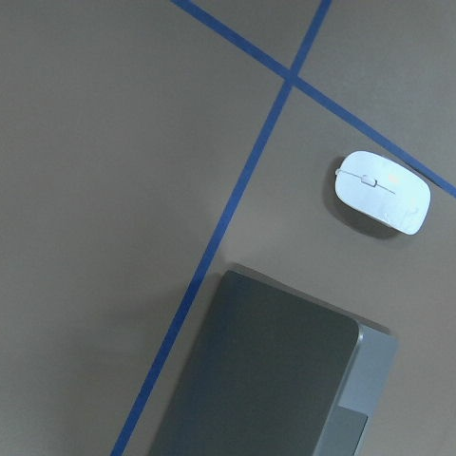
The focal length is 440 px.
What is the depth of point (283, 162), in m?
0.414
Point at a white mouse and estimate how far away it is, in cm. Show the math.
Position in the image: (373, 184)
Opposite edges: (369, 216), (395, 163)
Apparent size = √((395 − 369)² + (216 − 163)²) = 59 px
Actual size ≈ 5.8 cm
Depth = focal length × actual size ÷ apparent size = 440 × 5.8 ÷ 59 = 43.3 cm
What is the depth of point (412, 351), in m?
0.488
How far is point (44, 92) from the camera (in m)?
0.335
